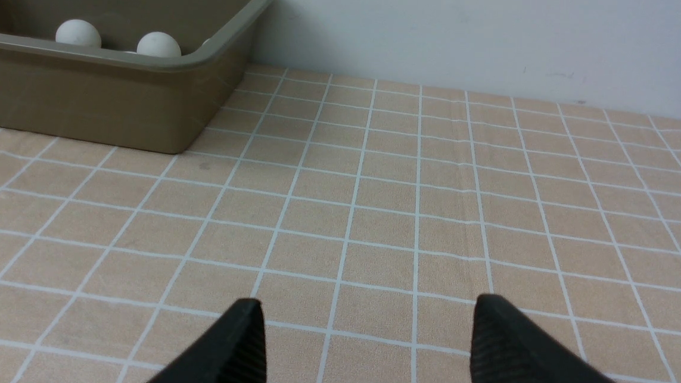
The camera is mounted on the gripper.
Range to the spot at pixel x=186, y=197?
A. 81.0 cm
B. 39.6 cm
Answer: B.
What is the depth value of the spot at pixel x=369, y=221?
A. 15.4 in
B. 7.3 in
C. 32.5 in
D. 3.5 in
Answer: A.
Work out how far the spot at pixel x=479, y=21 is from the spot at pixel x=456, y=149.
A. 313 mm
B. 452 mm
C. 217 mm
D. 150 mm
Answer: D.
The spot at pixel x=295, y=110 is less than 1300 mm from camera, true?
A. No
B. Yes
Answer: B.
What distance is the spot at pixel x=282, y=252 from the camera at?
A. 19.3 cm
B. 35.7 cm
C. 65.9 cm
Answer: B.
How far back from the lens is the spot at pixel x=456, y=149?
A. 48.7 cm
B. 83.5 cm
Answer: A.
